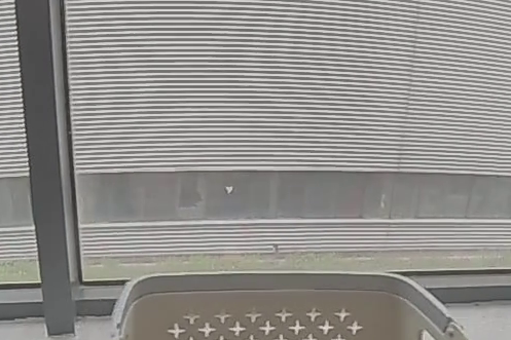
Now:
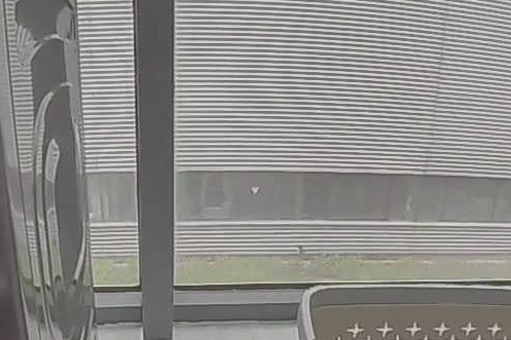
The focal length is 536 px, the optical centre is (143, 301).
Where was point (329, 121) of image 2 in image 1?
[224, 117]
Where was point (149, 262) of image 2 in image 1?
[45, 258]
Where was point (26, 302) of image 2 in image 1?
out of view
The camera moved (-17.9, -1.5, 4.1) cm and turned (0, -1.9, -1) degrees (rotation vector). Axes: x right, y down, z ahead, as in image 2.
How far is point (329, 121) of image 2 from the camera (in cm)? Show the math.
Match in image 1: (224, 117)
Lens distortion: too large to triangulate
Depth ≈ 109.8 cm
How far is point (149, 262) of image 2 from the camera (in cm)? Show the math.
Match in image 1: (45, 258)
Lens distortion: small
Corrected for the turn = (45, 258) rotated by (0, 1.9, 1) degrees = (64, 257)
Shift in x = 64 − 149 = -85 px
Pixels from centre = 64 − 143 = -79 px
Depth = (focal length × move right − pixels from centre × move ahead) ÷ shift = (536 × (-17.9) − (-79) × 4.1) ÷ (-85) = (-9594.4 − (-323.9)) ÷ (-85) = -9270.5 ÷ (-85) = 109.1 cm
